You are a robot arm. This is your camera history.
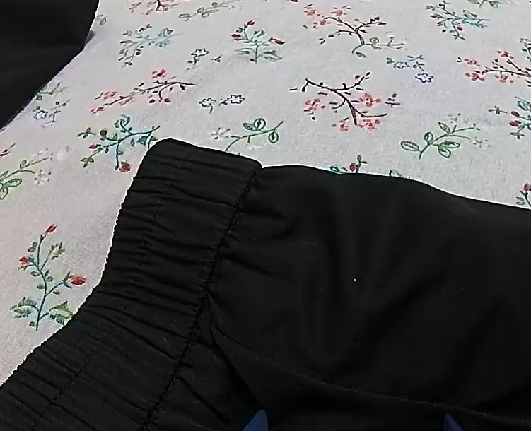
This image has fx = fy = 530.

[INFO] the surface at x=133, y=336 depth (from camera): 5.7 inches.
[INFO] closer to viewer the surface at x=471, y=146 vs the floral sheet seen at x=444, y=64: The surface at x=471, y=146.
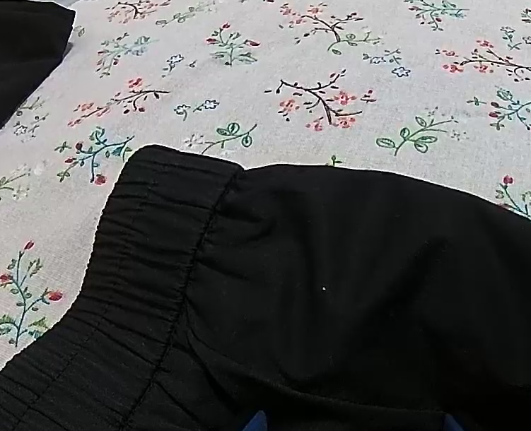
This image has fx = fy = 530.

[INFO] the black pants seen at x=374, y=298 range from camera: 5.2 inches.
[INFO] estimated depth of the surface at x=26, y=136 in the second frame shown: 10.6 inches.
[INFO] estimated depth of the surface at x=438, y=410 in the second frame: 4.9 inches.
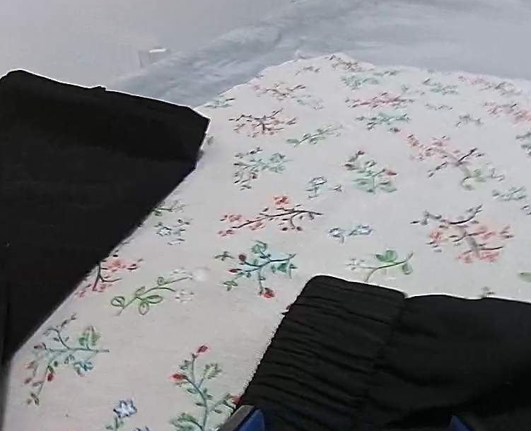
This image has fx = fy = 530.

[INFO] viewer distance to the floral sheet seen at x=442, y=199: 11.7 inches.
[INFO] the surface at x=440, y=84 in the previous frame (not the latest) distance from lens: 10.0 inches.
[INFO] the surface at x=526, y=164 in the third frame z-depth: 12.7 inches.
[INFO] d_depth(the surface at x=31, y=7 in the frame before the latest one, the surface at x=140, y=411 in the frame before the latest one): 7.3 inches.
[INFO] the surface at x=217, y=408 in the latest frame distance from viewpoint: 7.5 inches.
